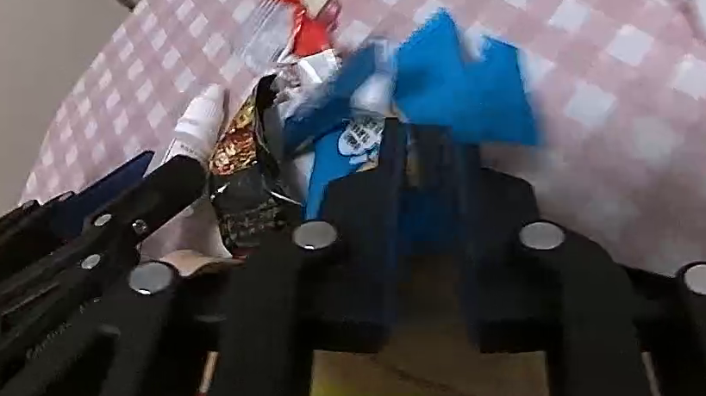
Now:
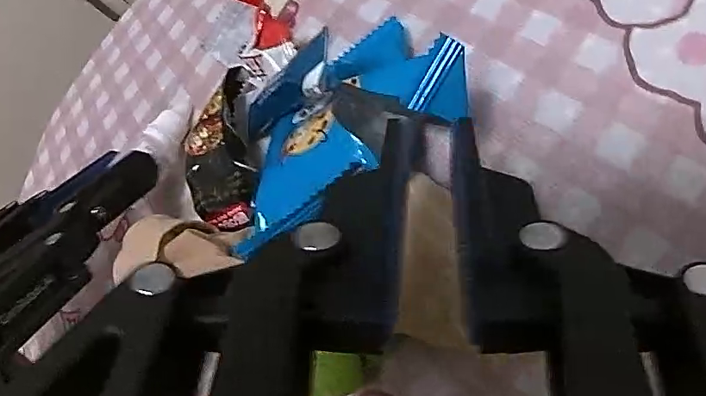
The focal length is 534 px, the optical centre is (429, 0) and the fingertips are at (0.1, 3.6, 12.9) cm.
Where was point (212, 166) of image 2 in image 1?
[241, 189]
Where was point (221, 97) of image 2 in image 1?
[252, 109]
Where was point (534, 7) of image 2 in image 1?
[623, 21]
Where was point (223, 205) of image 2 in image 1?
[257, 239]
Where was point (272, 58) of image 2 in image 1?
[311, 66]
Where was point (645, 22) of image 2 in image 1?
out of view
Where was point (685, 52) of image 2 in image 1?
out of view
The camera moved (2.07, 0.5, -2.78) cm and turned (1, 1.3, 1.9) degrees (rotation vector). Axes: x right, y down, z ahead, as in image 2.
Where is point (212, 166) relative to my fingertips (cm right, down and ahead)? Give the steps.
In image 1: (241, 189)
Lens distortion: noticeable, but triangulation still works here
Corrected for the turn = (241, 189) rotated by (-1, -1.3, -1.9) degrees = (233, 208)
Shift in y = 208 - 166 = 42 px
Pixels from centre = 208 - 0 = 208 px
Depth = (focal length * move down - pixels from centre * move ahead) / shift = (534 * 0.5 - 208 * (-2.78)) / 42 = (267 - (-578.24)) / 42 = 845.24 / 42 = 20.1 cm
Right of the camera ~ -9.0 cm
Down from the camera ~ 6.9 cm
Offset = (right, down, depth) - fingertips = (-9.0, 6.9, 20.1) - (0.1, 3.6, 12.9) = (-9.1, 3.3, 7.2) cm
Between the fingers? no
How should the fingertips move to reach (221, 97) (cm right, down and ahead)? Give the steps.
In image 1: (252, 109)
Lens distortion: noticeable, but triangulation still works here
Corrected for the turn = (252, 109) rotated by (-1, -1.3, -1.9) degrees = (242, 126)
Shift in y = 126 - 97 = 29 px
Pixels from centre = 126 - 0 = 126 px
Depth = (focal length * move down - pixels from centre * move ahead) / shift = (534 * 0.5 - 126 * (-2.78)) / 29 = (267 - (-350.28)) / 29 = 617.28 / 29 = 21.3 cm
Right of the camera ~ -8.9 cm
Down from the camera ~ 4.2 cm
Offset = (right, down, depth) - fingertips = (-8.9, 4.2, 21.3) - (0.1, 3.6, 12.9) = (-9.0, 0.6, 8.4) cm
Between the fingers? no
